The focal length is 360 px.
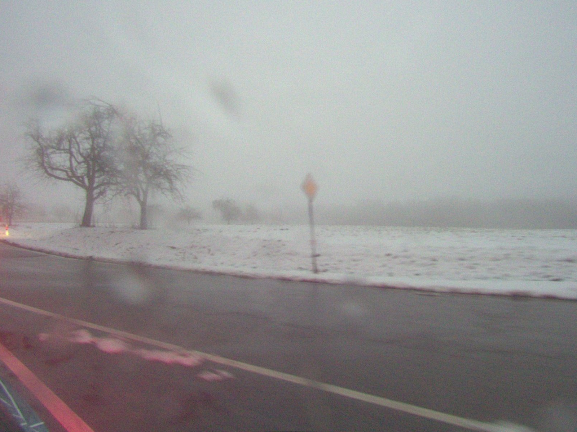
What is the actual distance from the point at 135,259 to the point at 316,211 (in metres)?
8.81

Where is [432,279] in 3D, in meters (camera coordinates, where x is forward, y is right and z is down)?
(8.88, 3.58, 1.54)

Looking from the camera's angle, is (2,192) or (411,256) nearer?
(411,256)

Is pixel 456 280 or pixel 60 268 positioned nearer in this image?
pixel 456 280

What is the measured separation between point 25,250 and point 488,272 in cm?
2178

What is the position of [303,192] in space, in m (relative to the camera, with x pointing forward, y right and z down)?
(9.86, 0.41, -0.64)

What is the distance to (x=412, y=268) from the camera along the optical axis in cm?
1082

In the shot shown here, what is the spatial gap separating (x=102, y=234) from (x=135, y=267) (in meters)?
12.3

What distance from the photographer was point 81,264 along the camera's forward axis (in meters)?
13.5

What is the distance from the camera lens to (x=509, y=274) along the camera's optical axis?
975 cm

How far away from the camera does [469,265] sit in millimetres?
10388

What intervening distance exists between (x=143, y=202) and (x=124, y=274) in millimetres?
13448

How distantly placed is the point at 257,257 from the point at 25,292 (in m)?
7.36

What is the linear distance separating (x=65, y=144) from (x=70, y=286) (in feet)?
69.1

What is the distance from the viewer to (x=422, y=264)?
10918mm

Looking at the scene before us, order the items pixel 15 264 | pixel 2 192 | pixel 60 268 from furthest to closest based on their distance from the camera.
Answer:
pixel 2 192 > pixel 15 264 > pixel 60 268

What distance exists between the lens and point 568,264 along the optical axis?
9628mm

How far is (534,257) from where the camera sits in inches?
397

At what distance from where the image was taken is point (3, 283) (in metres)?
9.02

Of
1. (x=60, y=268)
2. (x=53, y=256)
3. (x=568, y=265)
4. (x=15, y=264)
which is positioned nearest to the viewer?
(x=568, y=265)

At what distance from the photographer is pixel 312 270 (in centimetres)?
1204

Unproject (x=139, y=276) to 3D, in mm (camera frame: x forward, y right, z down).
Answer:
(10205, -4191, 1666)
